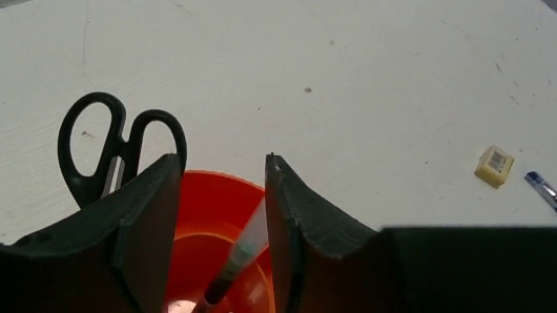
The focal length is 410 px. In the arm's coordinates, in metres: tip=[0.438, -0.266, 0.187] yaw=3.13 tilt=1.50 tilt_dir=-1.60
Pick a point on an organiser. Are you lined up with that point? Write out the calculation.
Organiser: at (207, 208)
Where the gripper would land if lowered straight down: (201, 233)
Gap right in the picture ~ 0.005 m
Gap up in the picture ~ 0.023 m
Picture right, in the arm's axes = (cos(yaw), sin(yaw)) = (cos(3.13), sin(3.13)) = (-1.000, 0.012)
Picture up, in the arm's axes = (-sin(yaw), cos(yaw)) = (-0.012, -1.000)
Move = gap right * picture right + gap up * picture up = 0.005 * (-1.000, 0.012) + 0.023 * (-0.012, -1.000) = (-0.005, -0.023) m
New position = tip + move = (0.438, -0.266) + (-0.005, -0.023) = (0.433, -0.289) m
Length of the move = sqrt((-0.005)**2 + (-0.023)**2) = 0.024 m
Lined up (within 0.02 m)? 0.024 >= 0.02, so no
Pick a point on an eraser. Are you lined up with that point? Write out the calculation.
Eraser: at (494, 164)
Where the gripper would land if lowered straight down: (201, 233)
Gap right in the picture ~ 0.267 m
Gap up in the picture ~ 0.107 m
Picture right, in the arm's axes = (cos(yaw), sin(yaw)) = (cos(3.13), sin(3.13)) = (-1.000, 0.012)
Picture up, in the arm's axes = (-sin(yaw), cos(yaw)) = (-0.012, -1.000)
Move = gap right * picture right + gap up * picture up = 0.267 * (-1.000, 0.012) + 0.107 * (-0.012, -1.000) = (-0.268, -0.104) m
New position = tip + move = (0.438, -0.266) + (-0.268, -0.104) = (0.170, -0.370) m
Length of the move = sqrt((-0.268)**2 + (-0.104)**2) = 0.287 m
Lined up (within 0.02 m)? 0.287 >= 0.02, so no
